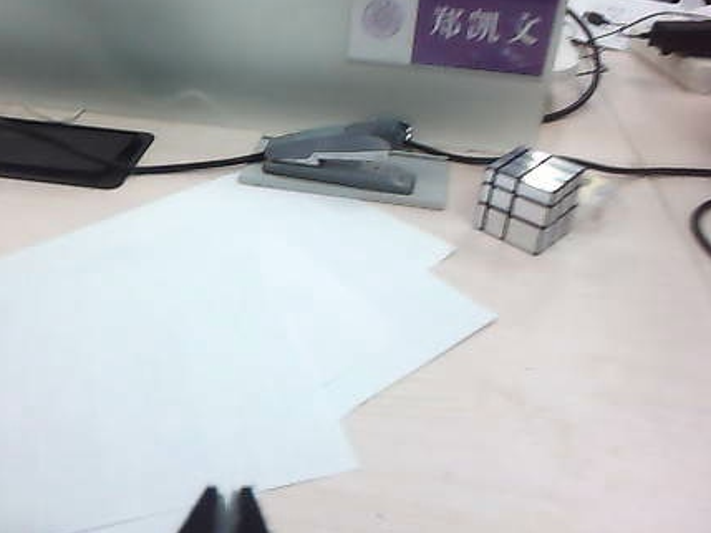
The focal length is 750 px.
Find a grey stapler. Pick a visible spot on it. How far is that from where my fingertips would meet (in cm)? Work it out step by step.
Where the fingertips would meet: pixel (225, 497), depth ≈ 9.6 cm
Grey stapler: pixel (347, 156), depth ≈ 65.9 cm
Ahead = object depth − fingertip depth = 65.9 − 9.6 = 56.3 cm
Right of the fingertips ≈ 5.4 cm
Down from the fingertips ≈ -7.9 cm
Distance = √(ahead² + right² + down²) = √(56.3² + 5.4² + (-7.9)²) = 57.1 cm
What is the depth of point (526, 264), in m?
0.573
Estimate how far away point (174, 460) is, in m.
0.400
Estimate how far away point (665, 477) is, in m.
0.406
